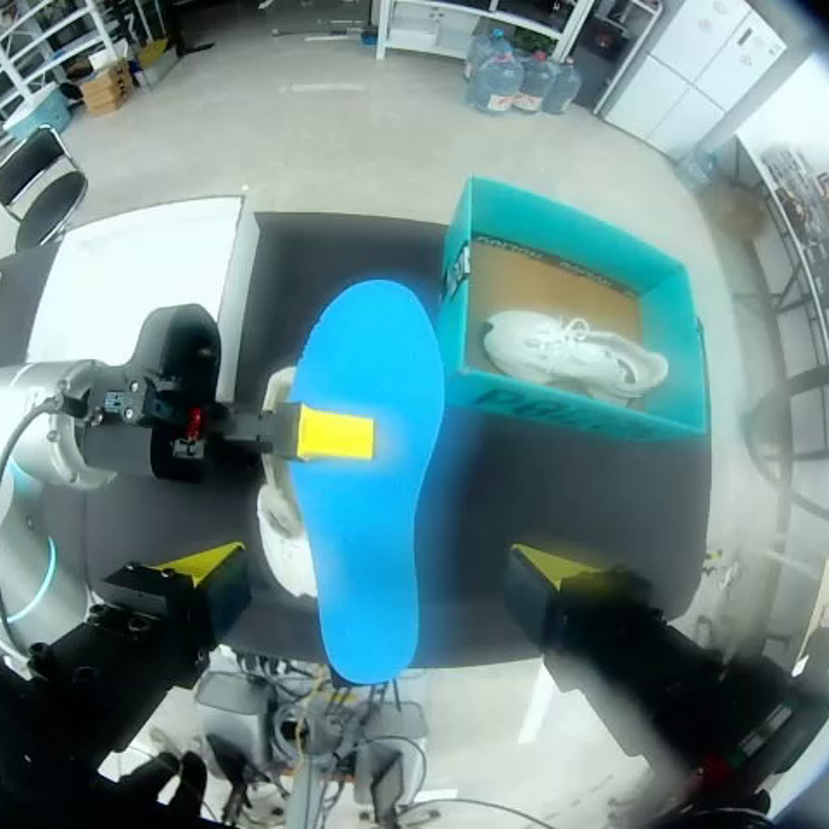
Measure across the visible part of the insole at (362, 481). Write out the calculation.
Actual size ≈ 6.9 cm
Edge pixels: (294, 481), (422, 481)
Size in the image = 422 - 294 = 128 px
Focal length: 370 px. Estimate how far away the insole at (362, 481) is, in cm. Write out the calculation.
Distance from the camera = focal length × actual size / size in the image = 370 × 6.9 / 128 = 19.9 cm
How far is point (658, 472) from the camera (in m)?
0.527
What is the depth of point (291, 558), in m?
0.408
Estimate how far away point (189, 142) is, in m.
1.379
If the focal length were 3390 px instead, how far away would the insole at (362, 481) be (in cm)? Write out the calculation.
Distance from the camera = focal length × actual size / size in the image = 3390 × 6.9 / 128 = 182.7 cm
